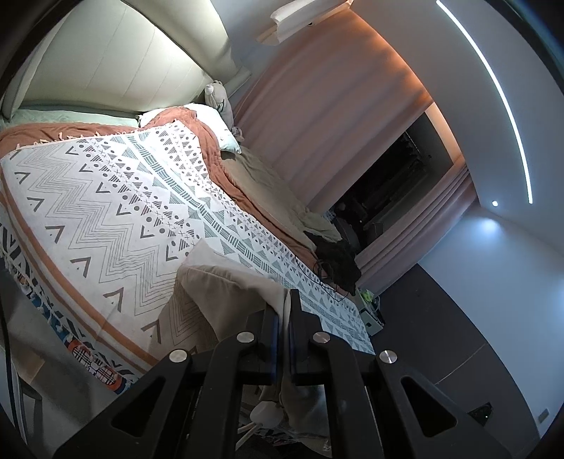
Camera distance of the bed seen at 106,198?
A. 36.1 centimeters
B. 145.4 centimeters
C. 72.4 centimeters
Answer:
A.
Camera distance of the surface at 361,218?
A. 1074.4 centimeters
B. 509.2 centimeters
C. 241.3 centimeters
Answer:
C.
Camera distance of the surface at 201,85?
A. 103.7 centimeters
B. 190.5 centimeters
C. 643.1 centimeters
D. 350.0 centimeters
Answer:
A.
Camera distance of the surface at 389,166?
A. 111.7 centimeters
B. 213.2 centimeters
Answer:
B.
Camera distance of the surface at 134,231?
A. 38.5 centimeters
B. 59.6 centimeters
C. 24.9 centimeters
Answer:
A.
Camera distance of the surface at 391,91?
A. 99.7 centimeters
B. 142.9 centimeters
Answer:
B.
